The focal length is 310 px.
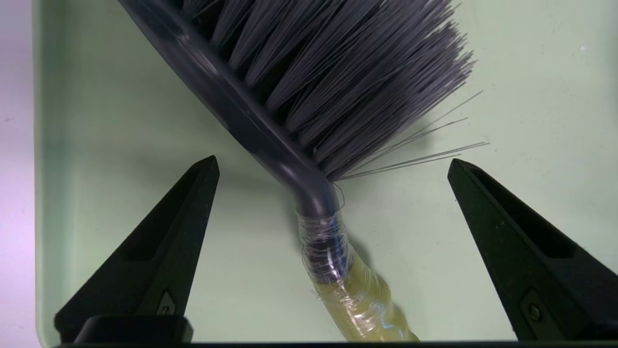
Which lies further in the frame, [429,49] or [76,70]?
[76,70]

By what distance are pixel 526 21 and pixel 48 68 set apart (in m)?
0.194

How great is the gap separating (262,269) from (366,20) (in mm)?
119

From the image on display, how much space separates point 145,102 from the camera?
0.412 ft

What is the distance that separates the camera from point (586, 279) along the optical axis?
0.220ft

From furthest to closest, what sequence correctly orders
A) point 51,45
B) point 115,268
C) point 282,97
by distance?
point 51,45
point 282,97
point 115,268

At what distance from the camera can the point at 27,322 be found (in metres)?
0.152

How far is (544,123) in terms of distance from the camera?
5.69 inches

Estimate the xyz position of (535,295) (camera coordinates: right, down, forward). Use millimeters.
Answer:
(54, 28, 73)

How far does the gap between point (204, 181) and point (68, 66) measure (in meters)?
0.075

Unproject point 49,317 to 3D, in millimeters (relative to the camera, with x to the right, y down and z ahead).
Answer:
(-125, 68, 148)

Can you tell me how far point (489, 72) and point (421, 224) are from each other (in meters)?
0.076

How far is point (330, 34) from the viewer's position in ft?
0.278

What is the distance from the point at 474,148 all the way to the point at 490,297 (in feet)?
0.291

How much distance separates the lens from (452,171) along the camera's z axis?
11.6 centimetres

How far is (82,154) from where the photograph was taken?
129 mm

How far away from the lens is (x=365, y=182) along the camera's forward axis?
0.145m

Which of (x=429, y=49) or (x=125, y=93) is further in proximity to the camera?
(x=125, y=93)

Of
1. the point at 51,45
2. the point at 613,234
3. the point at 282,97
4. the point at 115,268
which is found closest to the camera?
the point at 115,268

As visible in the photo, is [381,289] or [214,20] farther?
[381,289]

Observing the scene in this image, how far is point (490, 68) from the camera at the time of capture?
13.5cm

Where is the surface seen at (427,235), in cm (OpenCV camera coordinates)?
(6.0, 3.0, 15.7)

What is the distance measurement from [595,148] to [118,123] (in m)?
0.221
